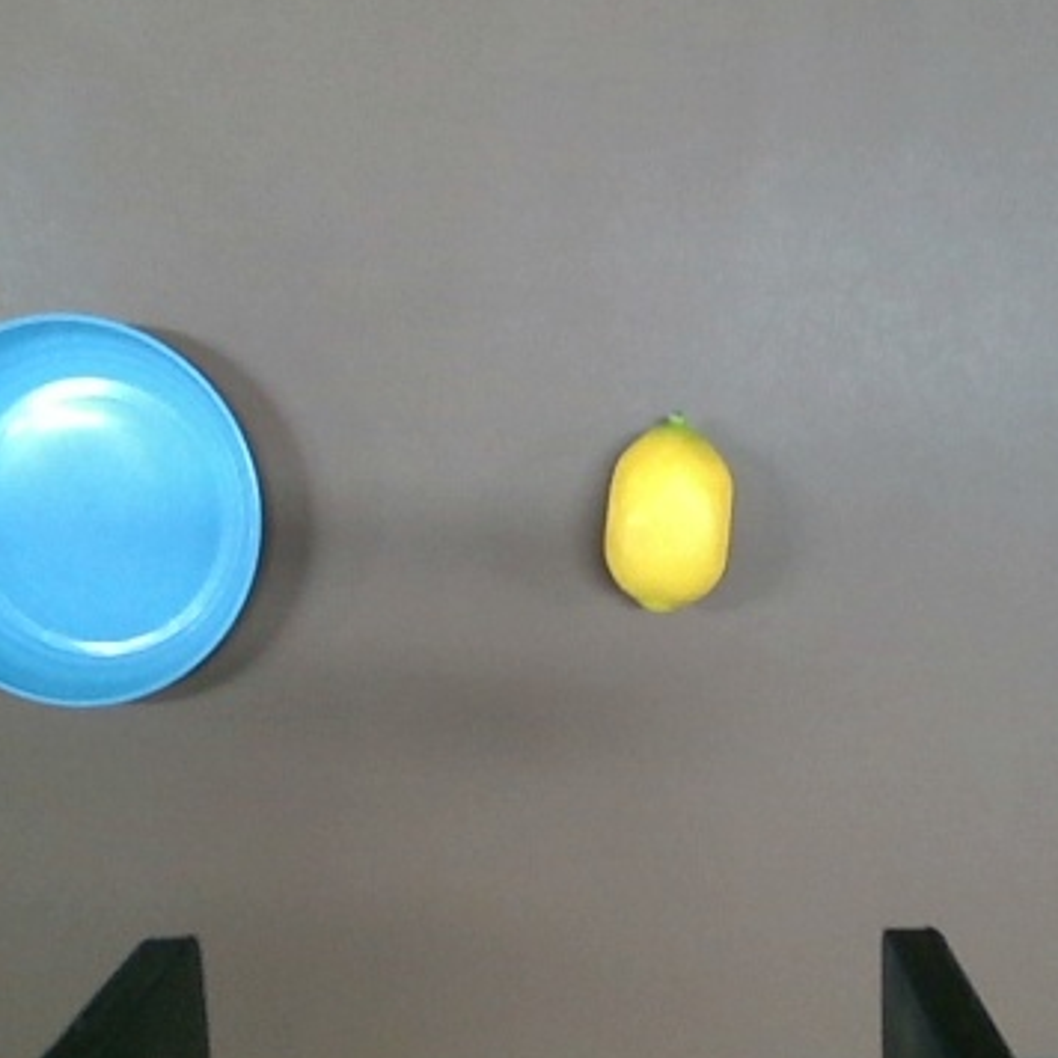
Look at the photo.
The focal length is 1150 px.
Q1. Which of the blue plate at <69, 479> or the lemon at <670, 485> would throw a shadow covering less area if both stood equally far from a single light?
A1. The lemon.

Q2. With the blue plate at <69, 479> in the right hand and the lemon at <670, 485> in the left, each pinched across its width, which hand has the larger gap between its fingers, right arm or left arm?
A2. Right arm.

